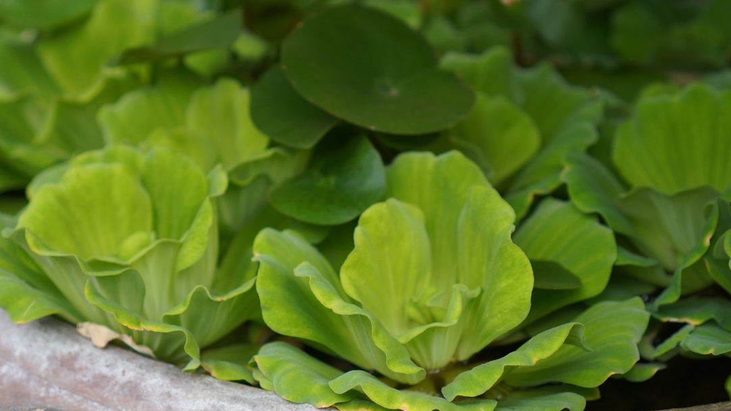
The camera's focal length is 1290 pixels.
From where the camera stands, is the round lily pad leaf @ (372,72) or the green rosette of leaves @ (431,311) closer? Reply in plain English.
Of the round lily pad leaf @ (372,72) and the green rosette of leaves @ (431,311), the shallower in depth is the green rosette of leaves.
In the actual world, the green rosette of leaves @ (431,311) is how far from the leaf with yellow edge @ (412,398)? Reply in plain English.
The Euclidean distance from the green rosette of leaves @ (431,311) to the leaf with yellow edge @ (412,398) measures 5.3cm.
Figure out the length of the round lily pad leaf @ (372,72). Reply in plain English.
Taking its longest dimension, the round lily pad leaf @ (372,72) measures about 7.7cm.
